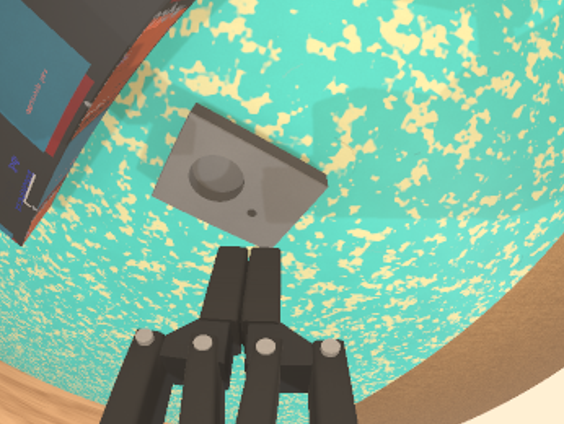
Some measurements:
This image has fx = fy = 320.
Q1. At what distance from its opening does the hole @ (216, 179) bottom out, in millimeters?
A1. 7

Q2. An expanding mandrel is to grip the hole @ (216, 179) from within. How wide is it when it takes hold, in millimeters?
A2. 24

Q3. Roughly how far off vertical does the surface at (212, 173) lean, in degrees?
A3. 90

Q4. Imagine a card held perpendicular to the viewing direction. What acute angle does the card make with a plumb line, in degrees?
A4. 49

